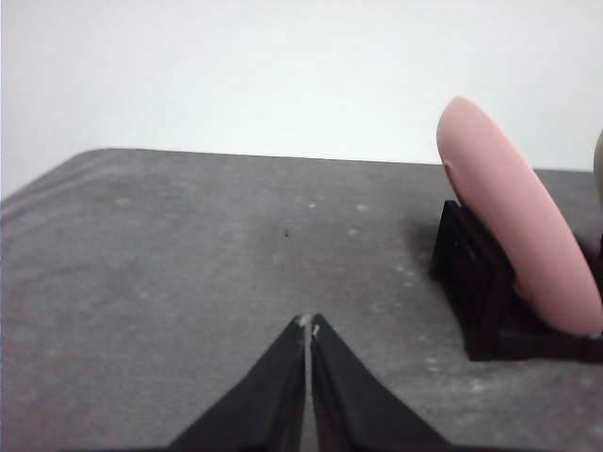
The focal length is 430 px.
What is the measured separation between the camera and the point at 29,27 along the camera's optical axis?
2.115 feet

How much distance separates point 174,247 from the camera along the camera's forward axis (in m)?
0.440

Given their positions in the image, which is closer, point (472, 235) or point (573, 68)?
point (472, 235)

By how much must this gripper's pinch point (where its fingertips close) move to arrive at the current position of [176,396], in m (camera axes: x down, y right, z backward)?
(0.079, -0.085, -0.151)

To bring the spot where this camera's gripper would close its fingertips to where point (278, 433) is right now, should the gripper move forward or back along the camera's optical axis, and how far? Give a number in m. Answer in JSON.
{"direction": "back", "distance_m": 0.045}

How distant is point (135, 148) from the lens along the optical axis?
728 mm

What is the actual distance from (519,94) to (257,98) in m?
0.415

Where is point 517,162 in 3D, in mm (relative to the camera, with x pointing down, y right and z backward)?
(-38, 124, -256)

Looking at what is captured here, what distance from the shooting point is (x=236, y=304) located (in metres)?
0.360

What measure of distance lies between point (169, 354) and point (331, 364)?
24.6 cm

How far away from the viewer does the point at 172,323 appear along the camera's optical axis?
33.5 cm

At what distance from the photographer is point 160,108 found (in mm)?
698

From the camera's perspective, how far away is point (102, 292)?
1.202 feet

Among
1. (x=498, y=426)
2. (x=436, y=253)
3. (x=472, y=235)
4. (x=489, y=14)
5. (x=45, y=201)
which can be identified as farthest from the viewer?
(x=489, y=14)

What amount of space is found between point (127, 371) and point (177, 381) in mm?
36

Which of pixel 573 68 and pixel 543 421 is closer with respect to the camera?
pixel 543 421

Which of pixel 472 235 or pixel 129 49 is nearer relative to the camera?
pixel 472 235

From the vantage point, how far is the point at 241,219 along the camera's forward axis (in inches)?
19.88

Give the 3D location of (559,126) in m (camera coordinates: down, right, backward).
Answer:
(-0.163, 0.408, -0.701)

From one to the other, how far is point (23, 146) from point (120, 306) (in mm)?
542

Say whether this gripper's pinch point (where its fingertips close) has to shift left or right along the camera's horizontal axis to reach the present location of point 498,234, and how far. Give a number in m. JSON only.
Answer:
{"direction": "right", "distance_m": 0.120}

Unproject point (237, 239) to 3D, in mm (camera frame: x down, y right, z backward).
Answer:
(14, -77, -462)

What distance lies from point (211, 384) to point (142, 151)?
1.748ft

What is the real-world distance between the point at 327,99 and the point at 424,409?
52.4 cm

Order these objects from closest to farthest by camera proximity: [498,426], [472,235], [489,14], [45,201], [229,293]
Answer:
[498,426] → [472,235] → [229,293] → [45,201] → [489,14]

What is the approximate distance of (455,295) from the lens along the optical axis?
1.207ft

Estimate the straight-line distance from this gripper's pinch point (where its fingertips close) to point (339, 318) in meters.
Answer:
0.234
